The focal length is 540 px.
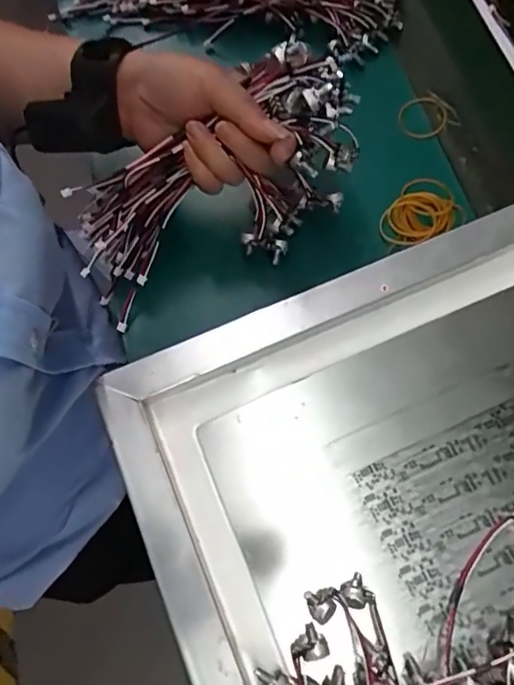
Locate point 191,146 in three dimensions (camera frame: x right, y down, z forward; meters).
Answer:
(-0.045, -0.134, 0.367)

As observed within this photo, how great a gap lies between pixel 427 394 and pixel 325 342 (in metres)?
0.08

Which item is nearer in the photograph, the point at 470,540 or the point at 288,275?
the point at 470,540

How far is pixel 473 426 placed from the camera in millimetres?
382

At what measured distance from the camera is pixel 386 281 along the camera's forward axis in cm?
40.5

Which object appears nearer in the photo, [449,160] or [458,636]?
[458,636]

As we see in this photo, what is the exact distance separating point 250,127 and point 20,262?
171 millimetres

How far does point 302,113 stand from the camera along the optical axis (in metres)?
0.36

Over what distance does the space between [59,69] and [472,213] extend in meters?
0.33

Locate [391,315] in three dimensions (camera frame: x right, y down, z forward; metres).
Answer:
(0.103, -0.020, 0.410)

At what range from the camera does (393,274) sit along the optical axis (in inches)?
16.02

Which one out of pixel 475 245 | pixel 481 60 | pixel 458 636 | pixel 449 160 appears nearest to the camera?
pixel 458 636

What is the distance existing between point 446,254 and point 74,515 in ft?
1.20

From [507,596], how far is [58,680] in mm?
1091

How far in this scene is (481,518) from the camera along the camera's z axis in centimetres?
36.2

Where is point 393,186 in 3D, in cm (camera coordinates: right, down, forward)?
(11.4, -13.1, 45.0)

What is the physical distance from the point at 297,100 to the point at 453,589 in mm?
337

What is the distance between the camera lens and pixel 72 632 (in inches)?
45.00

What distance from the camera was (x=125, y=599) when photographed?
3.771ft

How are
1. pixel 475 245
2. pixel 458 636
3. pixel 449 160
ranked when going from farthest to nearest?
pixel 449 160 > pixel 475 245 > pixel 458 636

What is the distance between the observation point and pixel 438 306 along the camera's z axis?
0.42 metres

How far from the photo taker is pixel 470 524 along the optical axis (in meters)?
0.36

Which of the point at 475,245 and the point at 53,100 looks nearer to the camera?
the point at 53,100
